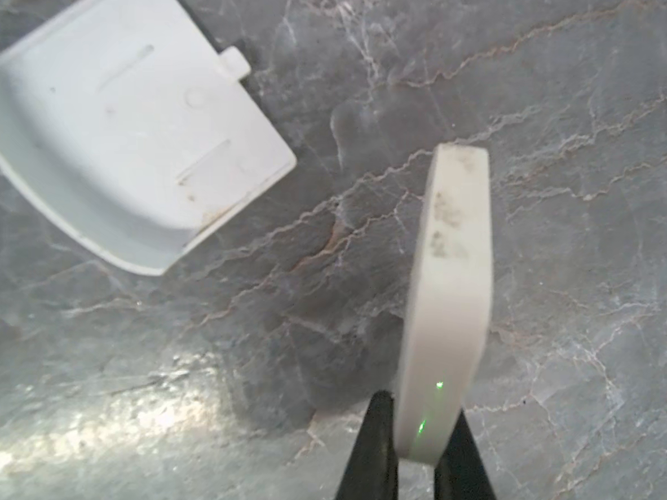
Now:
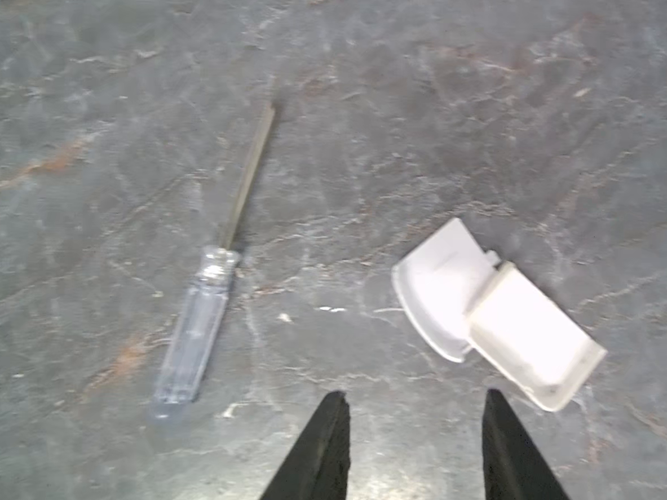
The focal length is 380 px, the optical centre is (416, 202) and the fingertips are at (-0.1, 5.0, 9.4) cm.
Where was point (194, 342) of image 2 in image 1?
out of view
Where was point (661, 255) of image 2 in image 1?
[539, 79]
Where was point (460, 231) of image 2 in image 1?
[163, 1]
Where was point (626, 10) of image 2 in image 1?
out of view
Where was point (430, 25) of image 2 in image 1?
out of view
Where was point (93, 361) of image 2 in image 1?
out of view
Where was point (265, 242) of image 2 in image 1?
out of view
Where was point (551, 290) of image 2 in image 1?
[359, 132]
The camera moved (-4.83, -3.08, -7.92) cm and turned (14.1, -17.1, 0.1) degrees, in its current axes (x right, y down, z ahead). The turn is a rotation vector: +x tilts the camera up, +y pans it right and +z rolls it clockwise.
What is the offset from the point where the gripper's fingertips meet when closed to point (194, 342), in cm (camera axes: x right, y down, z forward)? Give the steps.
Match in image 1: out of view, so can't triangulate
Depth by eye ≈ 18.1 cm
Right of the camera ≈ -10.6 cm
Down from the camera ≈ 6.3 cm
Offset = (right, down, depth) − fingertips = (-10.6, 6.3, 18.1) − (-0.1, 5.0, 9.4) = (-10.5, 1.3, 8.7) cm
Between the fingers? no
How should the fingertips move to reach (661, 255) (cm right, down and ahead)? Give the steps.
Match in image 1: (539, 79)
Lens distortion: small, but non-square pixels can throw off triangulation
Depth by eye ≈ 17.7 cm
Right of the camera ≈ 11.5 cm
Down from the camera ≈ 2.3 cm
Offset = (right, down, depth) − fingertips = (11.5, 2.3, 17.7) − (-0.1, 5.0, 9.4) = (11.6, -2.7, 8.3) cm
Between the fingers? no
